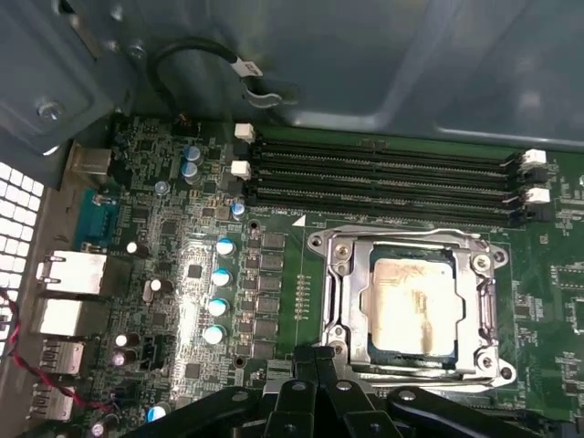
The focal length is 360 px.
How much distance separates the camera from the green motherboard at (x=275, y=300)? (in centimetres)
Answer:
16.9 centimetres
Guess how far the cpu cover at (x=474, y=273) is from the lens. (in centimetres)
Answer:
17.7 centimetres
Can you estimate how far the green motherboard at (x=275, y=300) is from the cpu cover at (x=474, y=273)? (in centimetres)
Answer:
9.9 centimetres
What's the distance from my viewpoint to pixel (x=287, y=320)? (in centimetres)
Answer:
17.4 centimetres
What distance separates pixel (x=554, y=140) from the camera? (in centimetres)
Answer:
19.3 centimetres
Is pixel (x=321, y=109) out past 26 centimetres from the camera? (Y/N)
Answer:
N
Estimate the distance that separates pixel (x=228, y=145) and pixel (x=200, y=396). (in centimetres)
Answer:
12.4 centimetres
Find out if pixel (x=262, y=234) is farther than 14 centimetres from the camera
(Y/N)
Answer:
Y
